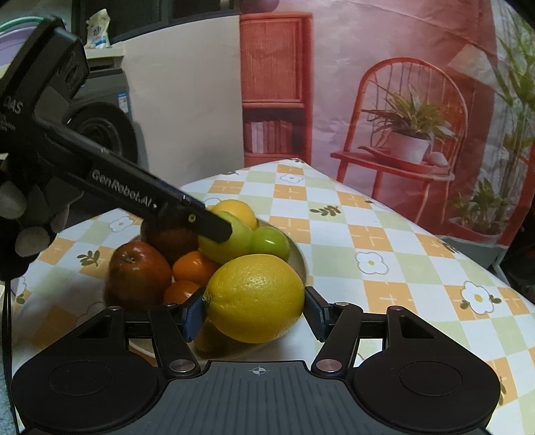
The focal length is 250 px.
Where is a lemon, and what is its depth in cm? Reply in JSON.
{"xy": [255, 295], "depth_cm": 11.5}
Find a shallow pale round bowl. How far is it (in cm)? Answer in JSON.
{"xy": [238, 349], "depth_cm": 16.8}
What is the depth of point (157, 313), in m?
0.087
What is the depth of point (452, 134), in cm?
57.0
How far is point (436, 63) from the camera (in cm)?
45.8
